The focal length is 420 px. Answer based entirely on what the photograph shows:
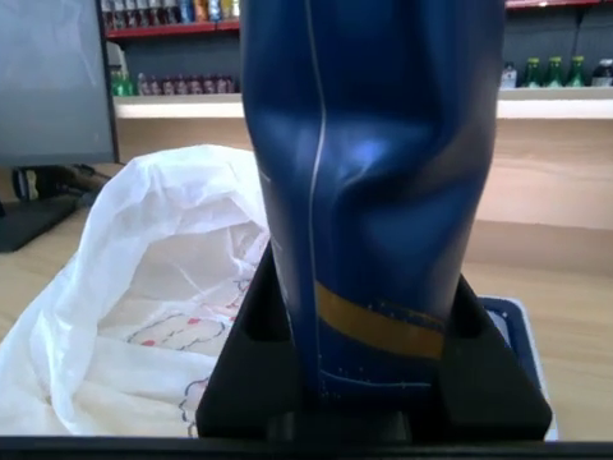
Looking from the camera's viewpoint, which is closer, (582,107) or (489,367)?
(489,367)

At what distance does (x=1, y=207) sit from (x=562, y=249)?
83.3 cm

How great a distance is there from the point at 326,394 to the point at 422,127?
44 millimetres

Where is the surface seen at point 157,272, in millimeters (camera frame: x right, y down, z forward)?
(-168, 48, 475)

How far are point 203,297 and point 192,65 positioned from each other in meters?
2.04

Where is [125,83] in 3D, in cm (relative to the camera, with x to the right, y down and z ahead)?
(-94.4, -76.5, 219.3)

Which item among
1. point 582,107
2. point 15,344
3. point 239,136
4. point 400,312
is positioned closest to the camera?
point 400,312

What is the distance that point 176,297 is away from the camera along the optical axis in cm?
44.8

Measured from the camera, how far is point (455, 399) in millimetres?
66

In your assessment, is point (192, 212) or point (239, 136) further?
point (239, 136)

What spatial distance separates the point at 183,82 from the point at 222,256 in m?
1.83

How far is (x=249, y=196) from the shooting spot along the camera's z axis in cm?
46.4

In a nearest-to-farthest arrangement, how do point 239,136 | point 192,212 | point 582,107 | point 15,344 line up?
point 15,344, point 582,107, point 192,212, point 239,136

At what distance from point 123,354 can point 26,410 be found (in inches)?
3.28

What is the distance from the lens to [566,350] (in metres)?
0.34

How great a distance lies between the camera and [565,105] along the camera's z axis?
414 mm

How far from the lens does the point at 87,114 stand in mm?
593

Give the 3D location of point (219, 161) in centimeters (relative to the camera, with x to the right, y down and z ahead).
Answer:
(-9.6, -7.5, 45.9)

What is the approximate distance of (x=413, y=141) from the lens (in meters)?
0.05

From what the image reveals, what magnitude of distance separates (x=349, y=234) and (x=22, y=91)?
70.7 centimetres

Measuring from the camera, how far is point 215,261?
50.2 cm

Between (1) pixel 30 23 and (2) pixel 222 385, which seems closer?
(2) pixel 222 385

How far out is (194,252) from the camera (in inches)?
20.04
